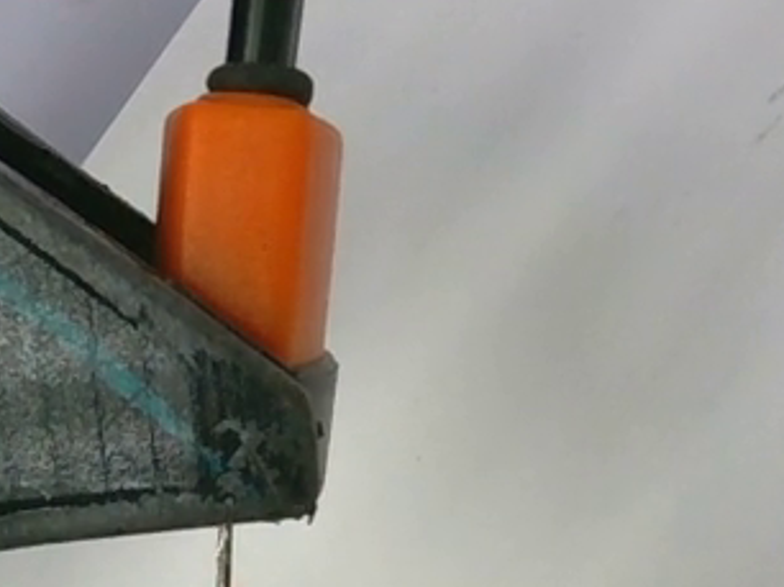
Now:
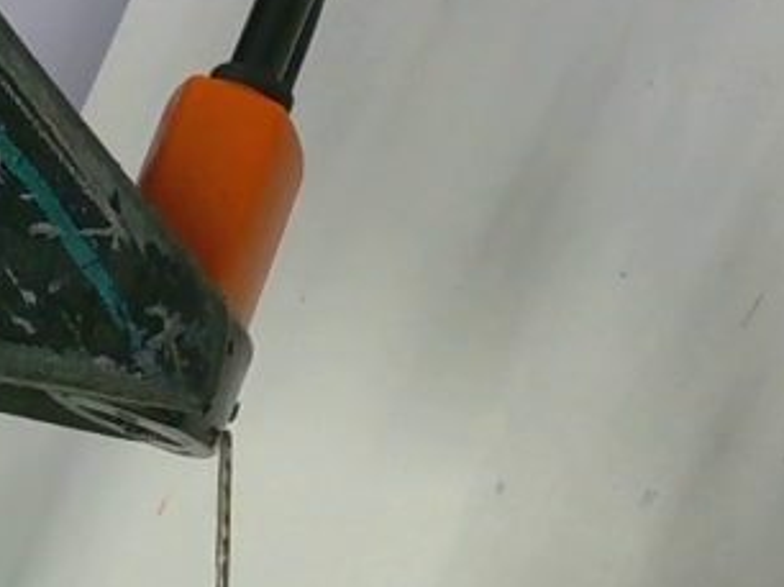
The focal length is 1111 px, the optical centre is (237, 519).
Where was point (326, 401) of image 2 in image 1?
[439, 578]
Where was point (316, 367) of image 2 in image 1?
[430, 539]
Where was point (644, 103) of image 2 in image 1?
out of view
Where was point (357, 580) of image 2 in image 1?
out of view
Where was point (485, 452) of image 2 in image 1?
out of view
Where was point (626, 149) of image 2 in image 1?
out of view
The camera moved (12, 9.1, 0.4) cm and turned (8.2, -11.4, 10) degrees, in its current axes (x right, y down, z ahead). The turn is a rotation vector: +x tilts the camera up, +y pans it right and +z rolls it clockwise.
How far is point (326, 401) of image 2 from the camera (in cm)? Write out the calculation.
Match in image 1: (439, 578)
Lens distortion: small
With the camera's turn undone = (439, 578) rotated by (-8.2, 11.4, -10) degrees = (706, 689)
Shift in x = 706 − 326 = 380 px
Pixels from centre = 706 − 237 = 469 px
Depth = (focal length × move right − pixels from centre × move ahead) ÷ shift = (1111 × 12 − 469 × 0.4) ÷ 380 = (13332 − 187.6) ÷ 380 = 13144.4 ÷ 380 = 34.6 cm
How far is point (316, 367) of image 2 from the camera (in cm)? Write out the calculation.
Match in image 1: (430, 539)
Lens distortion: small
With the camera's turn undone = (430, 539) rotated by (-8.2, 11.4, -10) degrees = (687, 648)
Shift in x = 687 − 316 = 371 px
Pixels from centre = 687 − 237 = 450 px
Depth = (focal length × move right − pixels from centre × move ahead) ÷ shift = (1111 × 12 − 450 × 0.4) ÷ 371 = (13332 − 180) ÷ 371 = 13152 ÷ 371 = 35.5 cm
